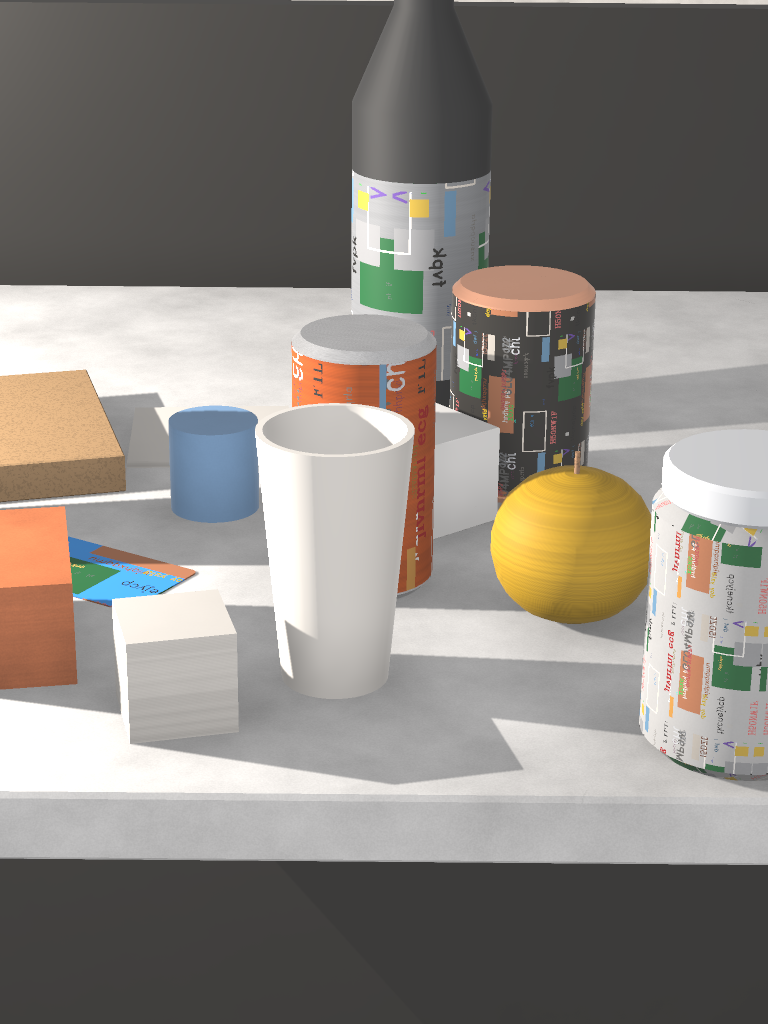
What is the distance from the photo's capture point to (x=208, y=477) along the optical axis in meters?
1.036

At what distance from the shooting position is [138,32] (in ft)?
4.540

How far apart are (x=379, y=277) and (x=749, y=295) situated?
41.5cm

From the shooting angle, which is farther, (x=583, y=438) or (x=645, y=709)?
(x=583, y=438)

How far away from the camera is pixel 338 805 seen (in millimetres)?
792

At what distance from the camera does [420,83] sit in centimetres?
107.7

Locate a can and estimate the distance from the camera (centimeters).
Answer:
(525, 364), 104.0 centimeters

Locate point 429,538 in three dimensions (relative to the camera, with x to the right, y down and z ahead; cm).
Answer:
(2.1, 1.2, 96.3)

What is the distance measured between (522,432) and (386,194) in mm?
153

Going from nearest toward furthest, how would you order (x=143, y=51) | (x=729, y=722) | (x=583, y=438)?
(x=729, y=722), (x=583, y=438), (x=143, y=51)

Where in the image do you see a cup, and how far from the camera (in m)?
(334, 540), 0.832 m

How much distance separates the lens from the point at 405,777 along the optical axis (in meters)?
0.804

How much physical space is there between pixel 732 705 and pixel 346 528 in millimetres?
168

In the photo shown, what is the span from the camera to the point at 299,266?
4.738ft

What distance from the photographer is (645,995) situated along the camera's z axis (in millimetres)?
1672

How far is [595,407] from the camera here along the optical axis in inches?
47.89

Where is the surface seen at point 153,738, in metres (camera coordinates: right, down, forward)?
(-0.093, 0.091, 0.829)

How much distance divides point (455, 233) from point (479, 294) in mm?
76

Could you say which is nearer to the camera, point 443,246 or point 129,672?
point 129,672
